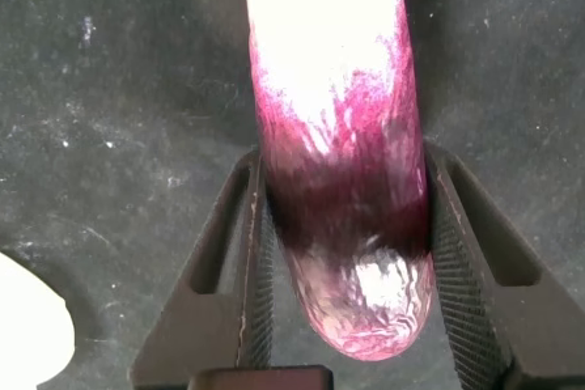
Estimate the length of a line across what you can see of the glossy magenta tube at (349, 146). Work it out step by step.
Actual size: about 3.7 cm
Edge pixels: (262, 157), (422, 138)
Size in the image = sqrt((422 - 262)^2 + (157 - 138)^2) = 161 px
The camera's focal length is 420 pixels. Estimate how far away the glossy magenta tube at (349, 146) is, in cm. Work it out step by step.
Depth = focal length * actual size / size in the image = 420 * 3.7 / 161 = 9.7 cm
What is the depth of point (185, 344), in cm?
6.7
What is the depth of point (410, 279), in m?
0.104
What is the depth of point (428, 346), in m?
0.173
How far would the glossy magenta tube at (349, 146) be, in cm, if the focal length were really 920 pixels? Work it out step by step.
Depth = focal length * actual size / size in the image = 920 * 3.7 / 161 = 21.1 cm
